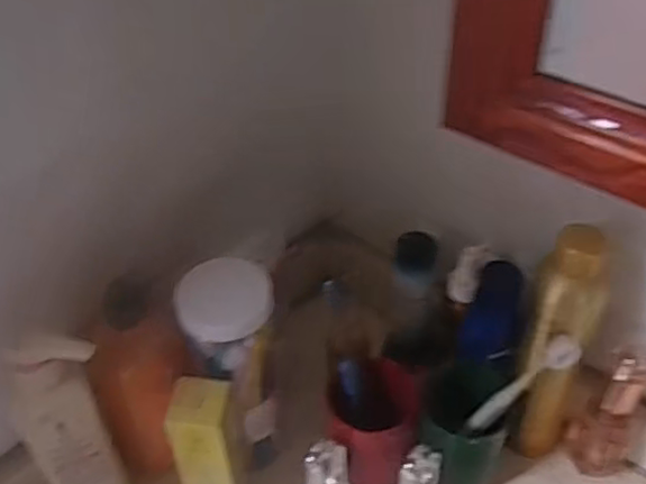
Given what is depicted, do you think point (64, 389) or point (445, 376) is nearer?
point (64, 389)

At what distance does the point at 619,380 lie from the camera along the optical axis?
55.6cm

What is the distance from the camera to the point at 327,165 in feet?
2.548

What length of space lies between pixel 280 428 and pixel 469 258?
0.227m

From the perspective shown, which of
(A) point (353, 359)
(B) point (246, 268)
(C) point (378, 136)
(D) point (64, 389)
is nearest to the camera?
(D) point (64, 389)

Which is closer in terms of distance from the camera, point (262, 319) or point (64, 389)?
point (64, 389)

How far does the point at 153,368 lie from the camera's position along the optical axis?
543 mm

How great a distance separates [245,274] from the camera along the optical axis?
1.754 feet

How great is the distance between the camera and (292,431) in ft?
2.188

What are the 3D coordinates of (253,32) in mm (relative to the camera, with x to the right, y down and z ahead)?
(-82, -245, 848)

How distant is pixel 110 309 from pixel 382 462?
244 mm

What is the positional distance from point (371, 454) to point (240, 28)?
519 millimetres

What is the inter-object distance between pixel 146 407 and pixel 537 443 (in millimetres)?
333

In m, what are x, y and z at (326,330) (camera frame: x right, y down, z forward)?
(0.003, 0.086, 0.708)

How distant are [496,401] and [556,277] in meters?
0.121

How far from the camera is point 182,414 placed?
0.516 m

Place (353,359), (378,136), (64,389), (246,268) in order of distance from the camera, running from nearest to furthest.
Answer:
1. (64,389)
2. (246,268)
3. (353,359)
4. (378,136)

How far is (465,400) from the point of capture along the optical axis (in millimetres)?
617

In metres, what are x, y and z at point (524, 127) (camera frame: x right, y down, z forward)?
(0.107, -0.061, 0.397)

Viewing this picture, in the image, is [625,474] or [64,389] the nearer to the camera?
[64,389]

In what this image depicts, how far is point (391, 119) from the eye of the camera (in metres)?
0.761

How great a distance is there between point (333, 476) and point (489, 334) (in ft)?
0.569

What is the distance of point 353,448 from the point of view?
0.566 meters
